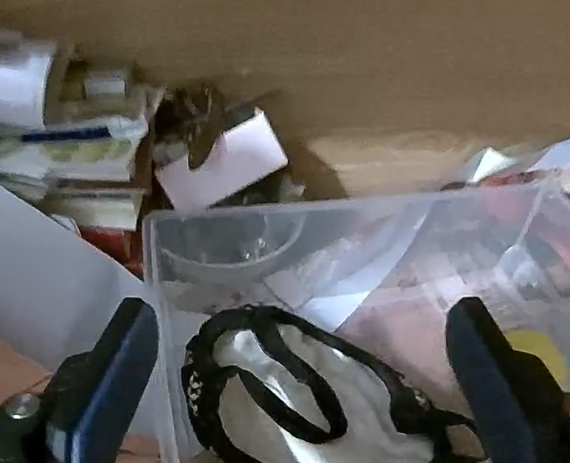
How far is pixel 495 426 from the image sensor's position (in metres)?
0.082

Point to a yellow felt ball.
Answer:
(542, 355)

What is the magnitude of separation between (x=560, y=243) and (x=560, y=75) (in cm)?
17.9

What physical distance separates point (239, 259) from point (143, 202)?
0.209 ft

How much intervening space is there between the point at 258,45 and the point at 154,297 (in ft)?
0.626

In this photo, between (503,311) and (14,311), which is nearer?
(14,311)

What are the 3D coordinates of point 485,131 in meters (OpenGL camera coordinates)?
(0.173, 0.084, -0.399)

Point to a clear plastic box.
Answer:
(173, 383)

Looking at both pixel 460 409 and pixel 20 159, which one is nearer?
pixel 20 159

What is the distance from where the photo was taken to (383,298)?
1.033 ft

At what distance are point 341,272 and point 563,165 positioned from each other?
0.290m

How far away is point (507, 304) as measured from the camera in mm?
317

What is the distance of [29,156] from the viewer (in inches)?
8.01

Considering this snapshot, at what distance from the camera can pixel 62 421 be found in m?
0.075

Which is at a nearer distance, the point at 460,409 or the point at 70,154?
the point at 70,154

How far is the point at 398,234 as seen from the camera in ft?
1.032

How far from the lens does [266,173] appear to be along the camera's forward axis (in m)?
0.290

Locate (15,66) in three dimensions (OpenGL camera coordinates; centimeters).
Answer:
(-10.8, 6.2, -16.9)

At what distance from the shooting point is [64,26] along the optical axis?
0.275 m
